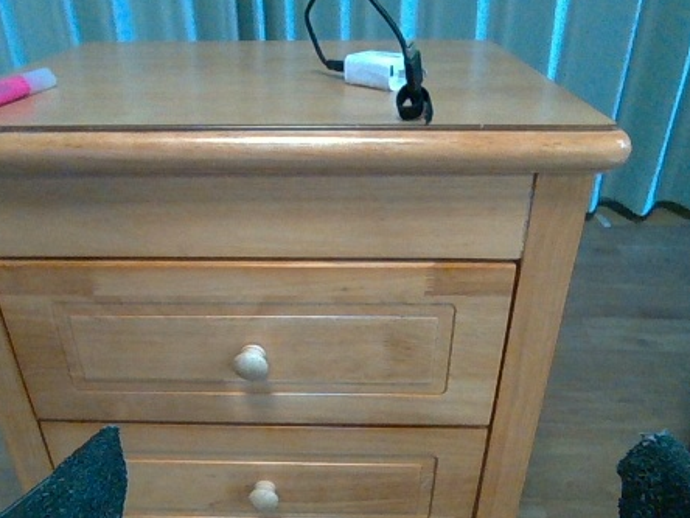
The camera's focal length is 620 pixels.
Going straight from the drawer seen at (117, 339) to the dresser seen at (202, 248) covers 10.4 cm.
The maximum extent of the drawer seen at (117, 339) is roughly 36.5 cm.
